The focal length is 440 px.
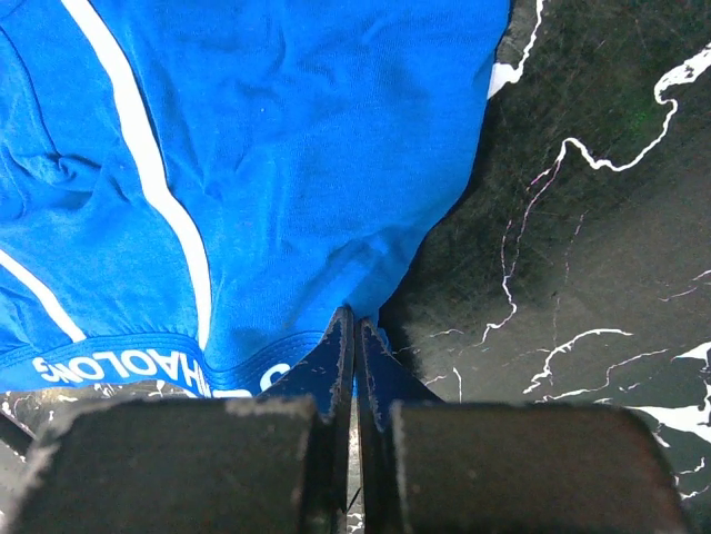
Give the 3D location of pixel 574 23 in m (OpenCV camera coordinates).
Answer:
(0.051, -0.058, 0.102)

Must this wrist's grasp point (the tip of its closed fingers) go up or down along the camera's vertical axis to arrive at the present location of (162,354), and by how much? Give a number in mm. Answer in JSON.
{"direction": "down", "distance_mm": 19}

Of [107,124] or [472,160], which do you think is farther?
[107,124]

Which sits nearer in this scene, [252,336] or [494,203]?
[494,203]

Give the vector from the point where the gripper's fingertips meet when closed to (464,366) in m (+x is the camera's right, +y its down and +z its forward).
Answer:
(0.039, 0.015, 0.006)

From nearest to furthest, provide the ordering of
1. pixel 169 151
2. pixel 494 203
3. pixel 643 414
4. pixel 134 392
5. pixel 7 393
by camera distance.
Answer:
pixel 643 414 < pixel 494 203 < pixel 169 151 < pixel 134 392 < pixel 7 393

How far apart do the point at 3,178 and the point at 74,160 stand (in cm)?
4.8

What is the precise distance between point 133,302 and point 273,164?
109mm

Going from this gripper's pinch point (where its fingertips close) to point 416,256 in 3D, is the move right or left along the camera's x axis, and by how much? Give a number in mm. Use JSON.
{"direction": "right", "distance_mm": 20}

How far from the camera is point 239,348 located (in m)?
0.16

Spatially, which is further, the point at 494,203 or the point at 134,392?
the point at 134,392

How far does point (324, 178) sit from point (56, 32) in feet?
0.36

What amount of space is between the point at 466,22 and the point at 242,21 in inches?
2.46

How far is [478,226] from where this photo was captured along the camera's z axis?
0.13 metres

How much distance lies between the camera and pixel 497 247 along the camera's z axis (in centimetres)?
13.2

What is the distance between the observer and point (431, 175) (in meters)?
0.12

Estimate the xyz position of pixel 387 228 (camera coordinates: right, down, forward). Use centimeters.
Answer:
(0.8, -1.3, 13.1)

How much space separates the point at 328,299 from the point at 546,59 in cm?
9.4

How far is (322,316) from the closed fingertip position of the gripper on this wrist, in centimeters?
1.2

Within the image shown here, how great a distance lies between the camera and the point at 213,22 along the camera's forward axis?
126 millimetres

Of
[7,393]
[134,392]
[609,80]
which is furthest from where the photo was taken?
[7,393]

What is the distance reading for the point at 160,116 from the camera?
14.3 centimetres

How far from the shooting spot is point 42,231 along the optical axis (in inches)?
7.17

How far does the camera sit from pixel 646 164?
0.11m

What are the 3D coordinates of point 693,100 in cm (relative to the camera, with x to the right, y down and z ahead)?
(7.8, -4.0, 10.1)

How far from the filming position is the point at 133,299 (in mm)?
194

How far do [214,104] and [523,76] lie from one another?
9.1 centimetres
